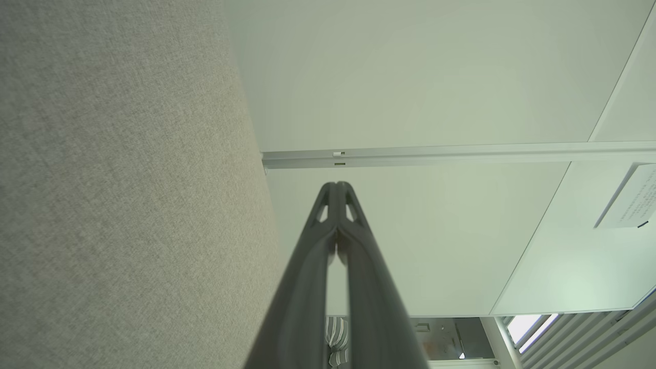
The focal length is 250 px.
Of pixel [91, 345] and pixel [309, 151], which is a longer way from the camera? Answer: pixel [309, 151]
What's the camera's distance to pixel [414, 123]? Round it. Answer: about 27 inches
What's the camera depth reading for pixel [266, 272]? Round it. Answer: about 16 inches
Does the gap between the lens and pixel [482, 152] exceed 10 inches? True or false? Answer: true
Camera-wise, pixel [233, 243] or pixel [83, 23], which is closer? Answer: pixel [83, 23]
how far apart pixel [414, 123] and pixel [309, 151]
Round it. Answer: about 12 inches
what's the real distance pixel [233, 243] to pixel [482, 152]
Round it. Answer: about 28 inches
